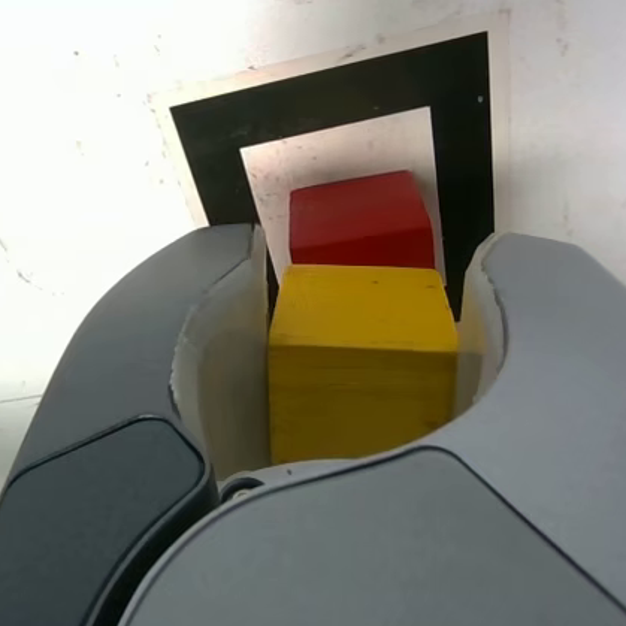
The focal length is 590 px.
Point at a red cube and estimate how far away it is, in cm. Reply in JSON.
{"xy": [366, 220], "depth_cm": 16.8}
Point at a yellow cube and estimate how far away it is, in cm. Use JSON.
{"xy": [380, 389], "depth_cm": 12.0}
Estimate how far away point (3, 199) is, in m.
0.204
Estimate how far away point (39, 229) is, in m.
0.211
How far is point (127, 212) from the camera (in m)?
0.206
